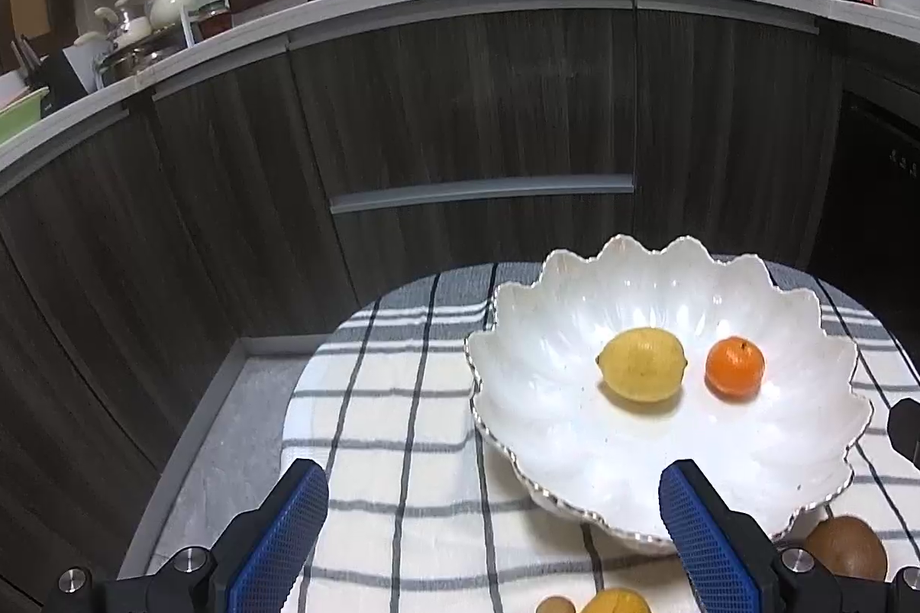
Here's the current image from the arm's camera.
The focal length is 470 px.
Is the lemon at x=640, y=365 too wide for a parallel gripper with a 0.043 m stroke? (Y/N)
Y

The lemon is the destination. Which way should the kiwi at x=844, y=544 be pushed: left or right?
left

On the screen, to get to the lemon, which vertical direction does the kiwi need to take?
up

